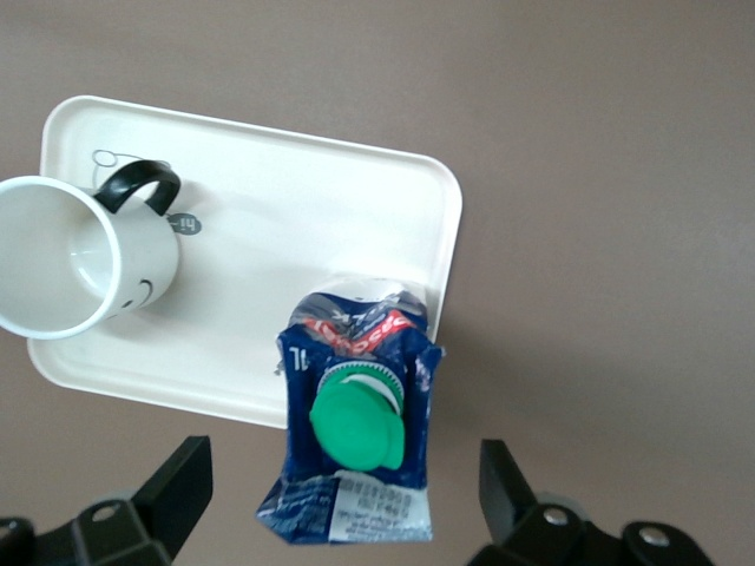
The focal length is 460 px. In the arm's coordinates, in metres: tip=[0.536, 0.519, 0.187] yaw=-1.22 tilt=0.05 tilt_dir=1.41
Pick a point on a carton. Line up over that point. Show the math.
Carton: at (360, 414)
Going straight down, the gripper lands at: (350, 450)
Offset right in the picture ≈ 0.005 m
Offset up in the picture ≈ 0.015 m
Picture right, in the arm's axes = (cos(yaw), sin(yaw)) = (cos(-1.22), sin(-1.22)) = (0.344, -0.939)
Picture up, in the arm's axes = (-sin(yaw), cos(yaw)) = (0.939, 0.344)
Move = offset right × picture right + offset up × picture up = 0.005 × (0.344, -0.939) + 0.015 × (0.939, 0.344) = (0.016, 0.000) m
New position = tip + move = (0.536, 0.519) + (0.016, 0.000) = (0.552, 0.519) m
Distance to move = √(0.016² + 0.000²) = 0.016 m
Lined up already (within 0.02 m)? 0.016 < 0.02, so yes
